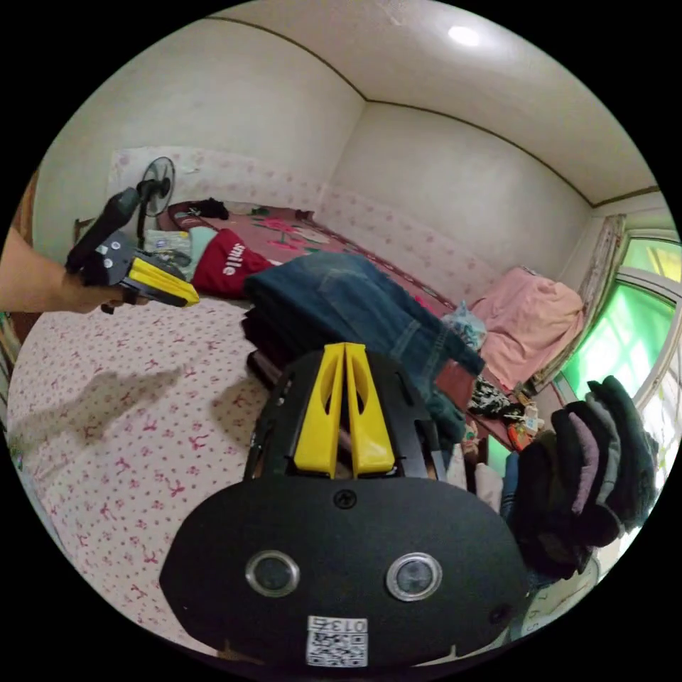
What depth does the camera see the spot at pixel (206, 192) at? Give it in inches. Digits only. 46.8
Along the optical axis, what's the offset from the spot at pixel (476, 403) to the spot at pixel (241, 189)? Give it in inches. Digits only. 26.2
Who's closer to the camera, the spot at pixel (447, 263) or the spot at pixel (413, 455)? spot at pixel (413, 455)
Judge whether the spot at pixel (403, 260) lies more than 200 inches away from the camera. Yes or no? no
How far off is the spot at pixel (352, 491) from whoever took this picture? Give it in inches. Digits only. 1.8
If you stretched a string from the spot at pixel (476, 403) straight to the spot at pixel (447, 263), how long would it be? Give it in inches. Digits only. 61.1
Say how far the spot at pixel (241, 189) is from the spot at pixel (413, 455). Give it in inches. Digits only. 87.9
